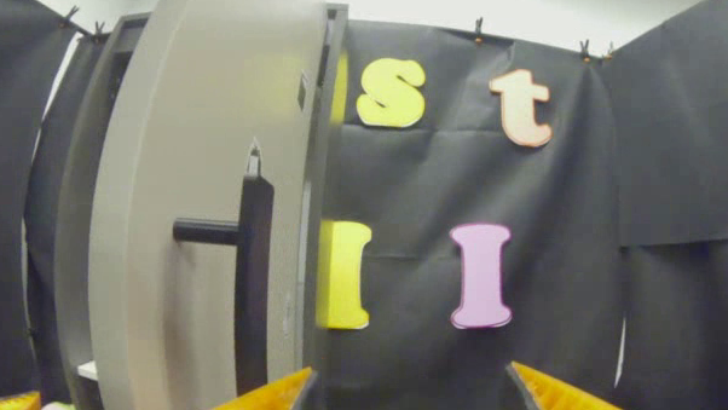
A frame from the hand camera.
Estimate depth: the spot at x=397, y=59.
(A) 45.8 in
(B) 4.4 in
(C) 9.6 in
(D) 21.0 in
(A) 45.8 in
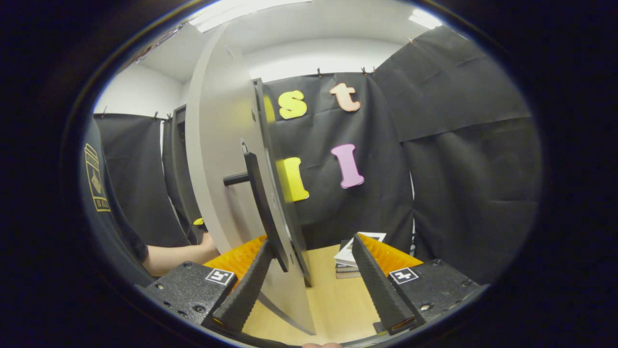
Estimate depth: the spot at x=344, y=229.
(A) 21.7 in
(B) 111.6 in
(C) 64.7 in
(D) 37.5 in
(D) 37.5 in
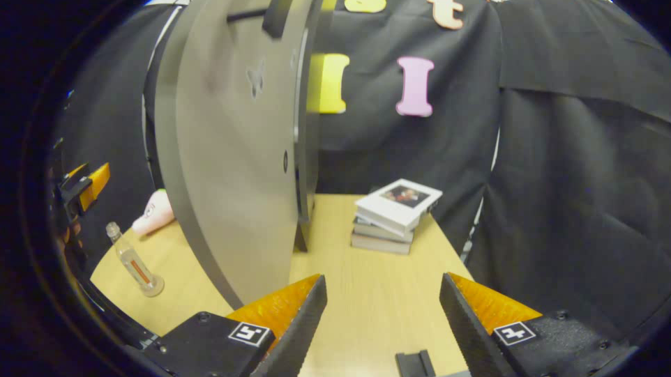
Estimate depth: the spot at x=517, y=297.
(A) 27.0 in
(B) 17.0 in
(A) 27.0 in
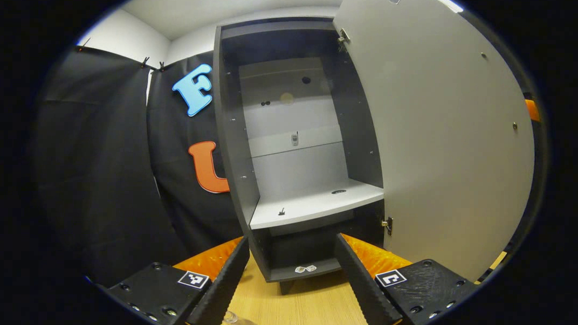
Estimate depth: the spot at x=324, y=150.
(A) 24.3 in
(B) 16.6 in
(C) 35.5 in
(A) 24.3 in
